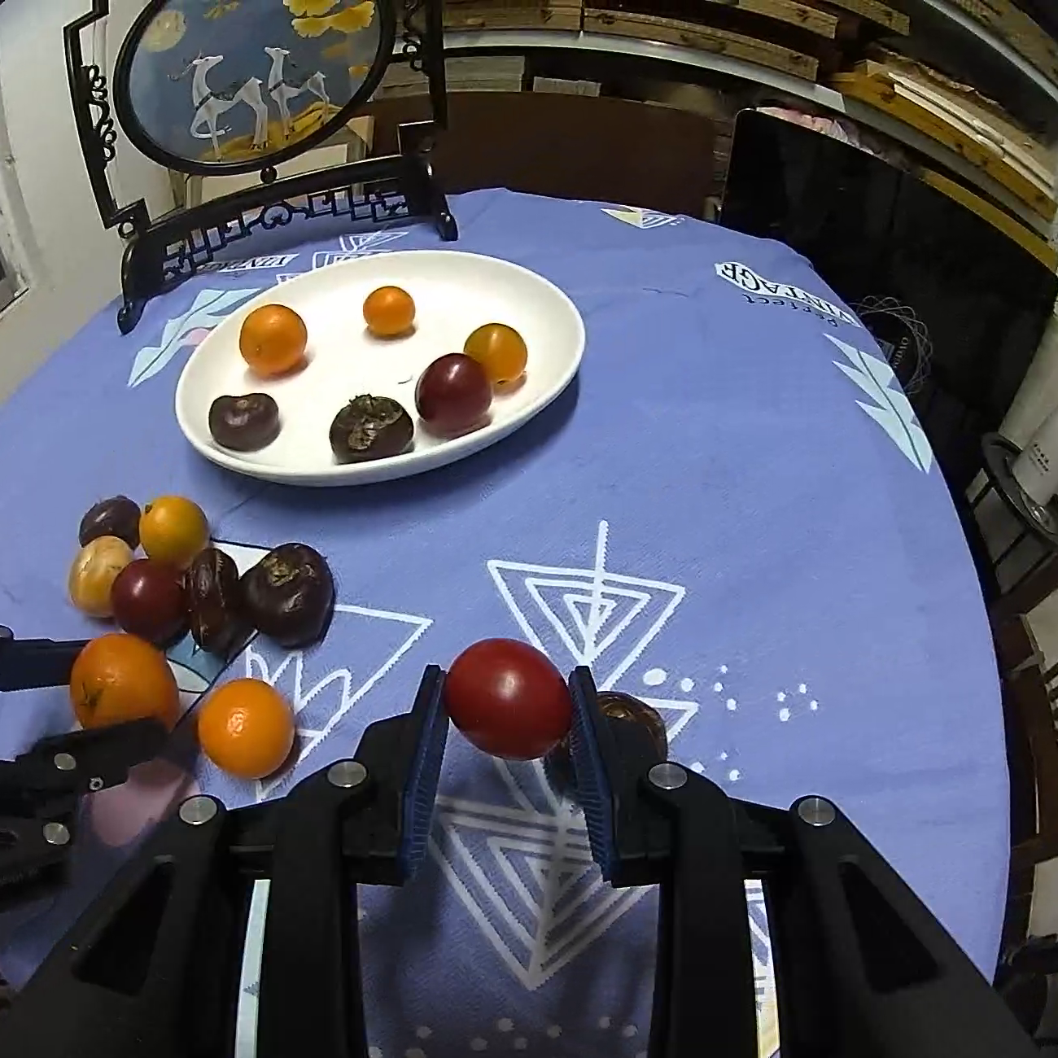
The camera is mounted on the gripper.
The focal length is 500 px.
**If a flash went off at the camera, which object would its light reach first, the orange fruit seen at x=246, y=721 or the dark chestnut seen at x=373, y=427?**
the orange fruit

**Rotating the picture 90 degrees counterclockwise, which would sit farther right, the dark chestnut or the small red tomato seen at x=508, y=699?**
the small red tomato

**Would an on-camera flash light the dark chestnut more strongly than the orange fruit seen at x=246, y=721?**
no

